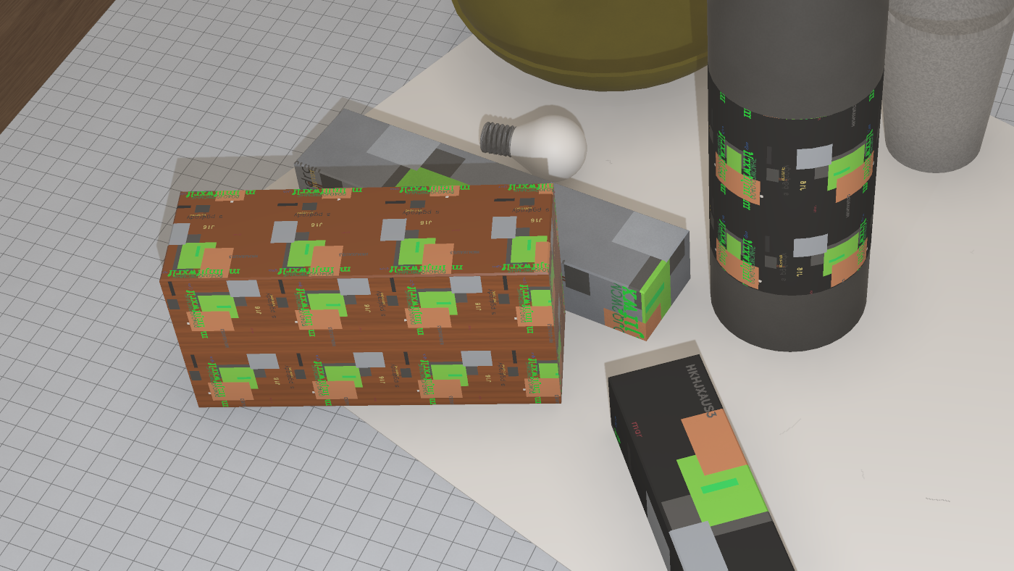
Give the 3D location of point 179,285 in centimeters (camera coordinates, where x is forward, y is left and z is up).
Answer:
(87.5, 14.7, 0.0)

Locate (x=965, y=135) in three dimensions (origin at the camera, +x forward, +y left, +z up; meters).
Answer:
(0.985, -0.231, 0.076)

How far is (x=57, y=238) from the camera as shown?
1.029m

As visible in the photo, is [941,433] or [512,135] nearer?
[941,433]

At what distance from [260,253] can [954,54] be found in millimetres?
344

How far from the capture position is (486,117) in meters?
1.064

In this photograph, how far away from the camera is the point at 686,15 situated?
1.102 m

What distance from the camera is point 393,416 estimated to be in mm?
927

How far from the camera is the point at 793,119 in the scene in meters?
0.824

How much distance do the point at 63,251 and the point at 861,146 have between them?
0.425m

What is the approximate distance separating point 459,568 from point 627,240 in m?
0.184

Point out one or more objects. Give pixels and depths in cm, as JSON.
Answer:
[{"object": "box", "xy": [369, 296], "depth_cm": 87.4}]

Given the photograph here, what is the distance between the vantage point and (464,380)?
91.3cm

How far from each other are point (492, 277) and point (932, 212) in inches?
10.13

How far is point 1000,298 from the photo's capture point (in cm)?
94.5

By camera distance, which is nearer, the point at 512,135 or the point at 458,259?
the point at 458,259

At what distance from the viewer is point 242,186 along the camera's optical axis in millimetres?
1044

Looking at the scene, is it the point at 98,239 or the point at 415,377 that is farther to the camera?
the point at 98,239
